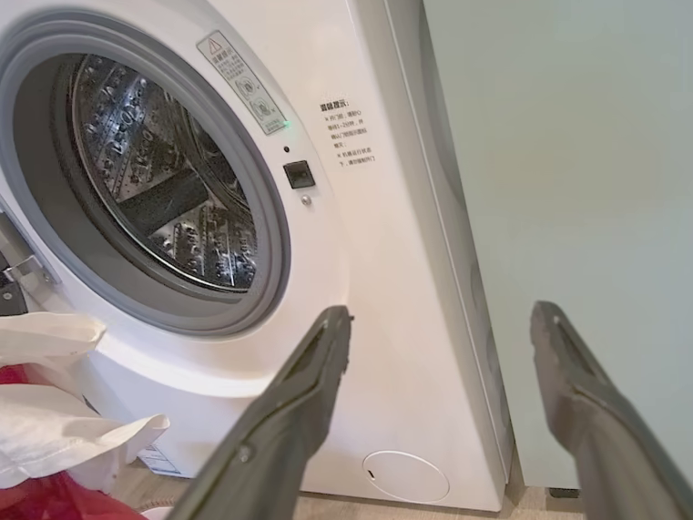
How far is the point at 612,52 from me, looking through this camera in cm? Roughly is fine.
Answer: 23
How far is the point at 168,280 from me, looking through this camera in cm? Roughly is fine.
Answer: 62
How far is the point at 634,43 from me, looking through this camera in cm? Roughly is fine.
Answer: 23
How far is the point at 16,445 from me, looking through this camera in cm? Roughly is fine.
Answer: 31
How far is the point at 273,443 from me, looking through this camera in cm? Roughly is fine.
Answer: 7
